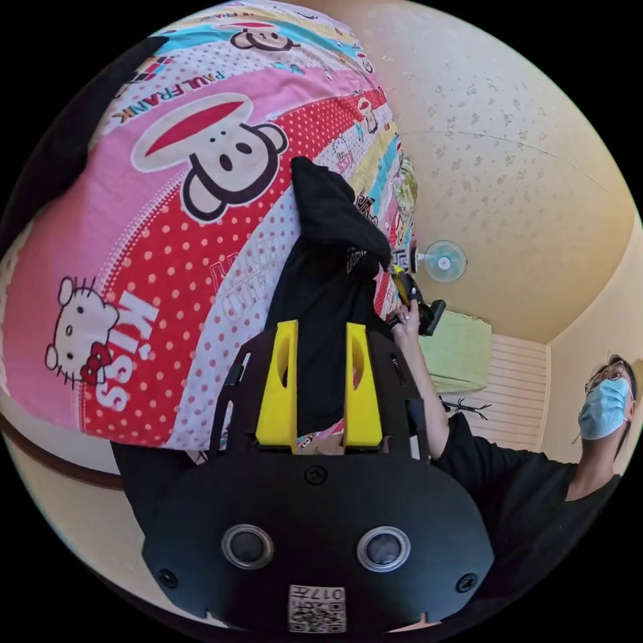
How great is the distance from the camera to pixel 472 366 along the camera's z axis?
1567mm

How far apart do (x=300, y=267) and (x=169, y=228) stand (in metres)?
0.174

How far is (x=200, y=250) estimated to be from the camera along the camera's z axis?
147 millimetres

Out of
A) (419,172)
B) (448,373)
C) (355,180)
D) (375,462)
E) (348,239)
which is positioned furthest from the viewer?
(448,373)

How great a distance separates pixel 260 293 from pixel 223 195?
0.121 metres

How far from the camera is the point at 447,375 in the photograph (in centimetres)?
162.3

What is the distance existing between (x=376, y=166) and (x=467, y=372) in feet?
6.362

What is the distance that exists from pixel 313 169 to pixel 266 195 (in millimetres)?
95

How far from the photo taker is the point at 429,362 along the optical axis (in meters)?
1.699

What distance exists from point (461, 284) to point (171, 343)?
1979 millimetres

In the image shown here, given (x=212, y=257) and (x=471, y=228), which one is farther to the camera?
(x=471, y=228)

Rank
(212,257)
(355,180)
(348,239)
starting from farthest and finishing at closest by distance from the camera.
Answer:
(355,180)
(348,239)
(212,257)

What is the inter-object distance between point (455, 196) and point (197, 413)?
1.478m

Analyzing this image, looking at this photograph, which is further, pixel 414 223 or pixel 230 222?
pixel 414 223

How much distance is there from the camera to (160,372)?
12.5cm

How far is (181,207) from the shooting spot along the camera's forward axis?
11.9cm

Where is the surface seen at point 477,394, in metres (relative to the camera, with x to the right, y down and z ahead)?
(1.663, 0.718, 1.584)

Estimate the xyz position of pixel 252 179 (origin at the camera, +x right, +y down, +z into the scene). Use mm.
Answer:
(-85, -175, 171)

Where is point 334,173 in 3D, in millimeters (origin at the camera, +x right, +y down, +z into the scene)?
(17, -273, 267)

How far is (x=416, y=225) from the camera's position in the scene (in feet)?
3.818

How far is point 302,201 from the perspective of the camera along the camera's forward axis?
227mm

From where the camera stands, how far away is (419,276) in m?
1.633

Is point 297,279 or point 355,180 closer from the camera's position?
point 297,279
